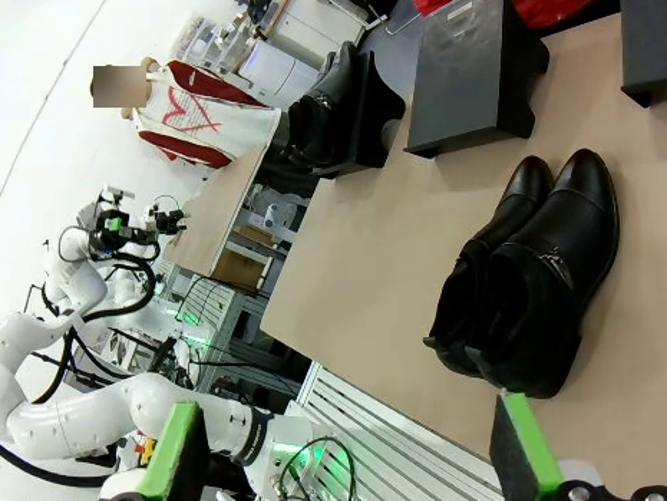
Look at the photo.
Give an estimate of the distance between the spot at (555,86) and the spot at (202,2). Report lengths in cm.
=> 477.3 cm
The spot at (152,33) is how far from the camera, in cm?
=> 443.4 cm
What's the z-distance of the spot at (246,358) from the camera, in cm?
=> 216.1 cm
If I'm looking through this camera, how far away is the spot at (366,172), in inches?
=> 42.0 in
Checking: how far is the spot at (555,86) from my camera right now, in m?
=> 0.649 m
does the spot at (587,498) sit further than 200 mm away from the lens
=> no
